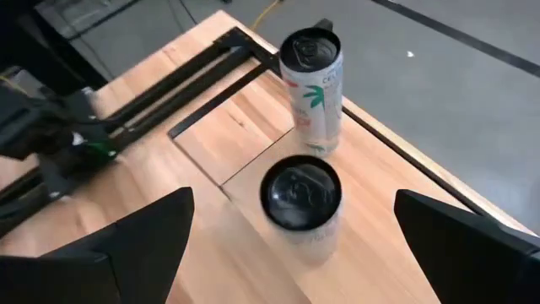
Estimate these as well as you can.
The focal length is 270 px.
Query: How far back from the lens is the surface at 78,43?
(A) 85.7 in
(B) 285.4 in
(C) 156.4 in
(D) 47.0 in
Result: A
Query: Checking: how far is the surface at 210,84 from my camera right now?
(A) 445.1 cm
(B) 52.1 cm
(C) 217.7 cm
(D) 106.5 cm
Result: B
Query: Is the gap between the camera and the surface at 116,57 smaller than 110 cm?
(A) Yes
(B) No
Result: B
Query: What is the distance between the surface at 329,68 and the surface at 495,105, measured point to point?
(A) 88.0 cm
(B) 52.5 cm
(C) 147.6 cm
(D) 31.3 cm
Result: C
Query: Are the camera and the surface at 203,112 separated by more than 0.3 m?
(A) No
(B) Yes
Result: B
